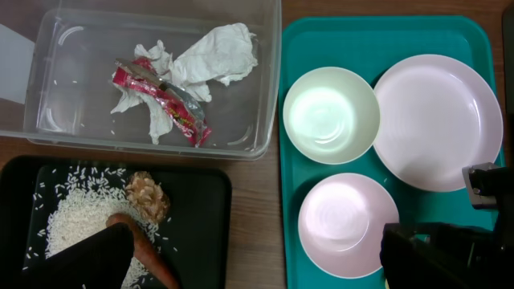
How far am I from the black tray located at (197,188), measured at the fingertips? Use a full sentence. The black tray located at (197,188) sits 26.4 centimeters from the gripper's fingertips.
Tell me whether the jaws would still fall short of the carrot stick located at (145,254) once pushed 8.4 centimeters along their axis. yes
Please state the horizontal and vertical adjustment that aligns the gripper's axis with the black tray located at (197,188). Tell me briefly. Shift 8.0 centimeters to the left and 13.1 centimeters down.
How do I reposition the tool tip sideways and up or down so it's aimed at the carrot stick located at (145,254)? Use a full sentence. Getting the TCP in line with the carrot stick located at (145,254) takes 13.6 centimeters to the left and 18.4 centimeters down.
